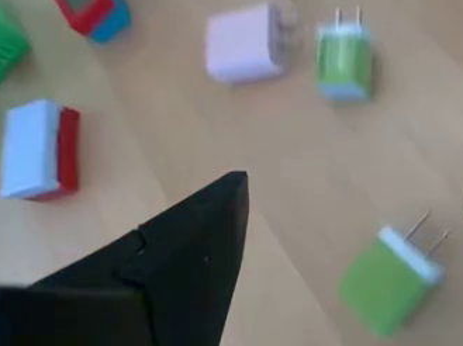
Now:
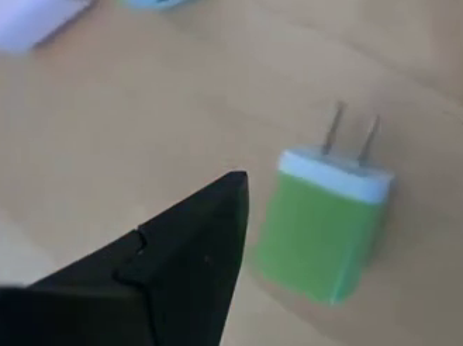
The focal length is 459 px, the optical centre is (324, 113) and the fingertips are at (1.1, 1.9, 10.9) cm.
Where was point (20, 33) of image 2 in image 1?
[234, 73]
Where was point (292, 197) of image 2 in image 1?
[381, 257]
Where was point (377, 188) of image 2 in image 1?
[433, 275]
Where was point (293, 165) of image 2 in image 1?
[388, 237]
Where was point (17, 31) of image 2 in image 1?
[233, 72]
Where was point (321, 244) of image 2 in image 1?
[388, 293]
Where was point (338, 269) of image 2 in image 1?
[389, 313]
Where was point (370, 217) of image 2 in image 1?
[426, 290]
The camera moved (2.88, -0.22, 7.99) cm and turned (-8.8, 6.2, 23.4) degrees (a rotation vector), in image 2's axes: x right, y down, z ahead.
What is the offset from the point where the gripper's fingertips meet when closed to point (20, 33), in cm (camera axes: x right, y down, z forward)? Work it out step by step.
Same point in image 1: (234, 73)
Lens distortion: small
Without the rotation = (234, 73) rotated by (8.8, -6.2, -23.4) degrees = (156, 52)
Shift in x = 156 - 20 = 136 px
Pixels from centre = 156 - 324 = -168 px
Depth = (focal length * move right - pixels from centre * move ahead) / shift = (459 * 2.88 - (-168) * 7.99) / 136 = (1321.92 - (-1342.32)) / 136 = 2664.24 / 136 = 19.6 cm
Right of the camera = (x - centre x) * depth / focal length = (20 - 324) * 19.6 / 459 = -13.0 cm
Down from the camera = (y - centre y) * depth / focal length = (33 - 113) * 19.6 / 459 = -3.4 cm
Offset = (right, down, depth) - fingertips = (-13.0, -3.4, 19.6) - (1.1, 1.9, 10.9) = (-14.1, -5.3, 8.7) cm
Would closing now pinch that exact spot? no
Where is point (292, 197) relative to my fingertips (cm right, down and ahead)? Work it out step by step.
Same point in image 1: (381, 257)
Lens distortion: small
Without the rotation = (381, 257) rotated by (8.8, -6.2, -23.4) degrees = (368, 160)
Shift in x = 368 - 292 = 76 px
Pixels from centre = 368 - 324 = 44 px
Depth = (focal length * move right - pixels from centre * move ahead) / shift = (459 * 2.88 - 44 * 7.99) / 76 = (1321.92 - 351.56) / 76 = 970.36 / 76 = 12.8 cm
Right of the camera = (x - centre x) * depth / focal length = (292 - 324) * 12.8 / 459 = -0.9 cm
Down from the camera = (y - centre y) * depth / focal length = (197 - 113) * 12.8 / 459 = 2.3 cm
Offset = (right, down, depth) - fingertips = (-0.9, 2.3, 12.8) - (1.1, 1.9, 10.9) = (-2.0, 0.4, 1.9) cm
Would closing now pinch that exact spot? maybe
